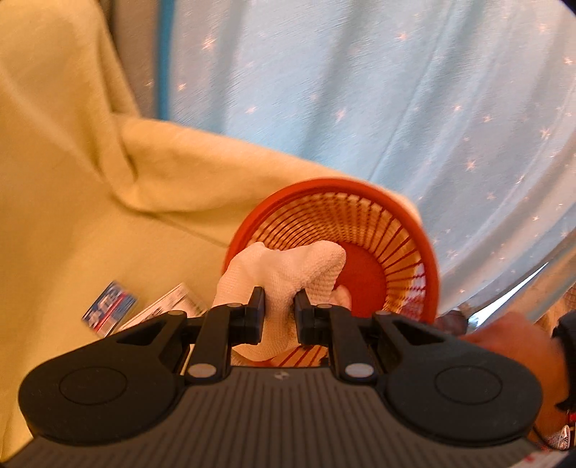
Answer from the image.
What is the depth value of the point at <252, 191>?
Approximately 342 millimetres.
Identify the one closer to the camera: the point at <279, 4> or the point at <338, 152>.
The point at <279, 4>.
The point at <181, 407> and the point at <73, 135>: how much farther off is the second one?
Approximately 208 millimetres.
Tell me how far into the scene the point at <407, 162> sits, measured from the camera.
Approximately 455 millimetres.
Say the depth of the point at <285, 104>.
Approximately 424 millimetres.
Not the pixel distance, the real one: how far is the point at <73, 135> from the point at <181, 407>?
Approximately 365 millimetres.
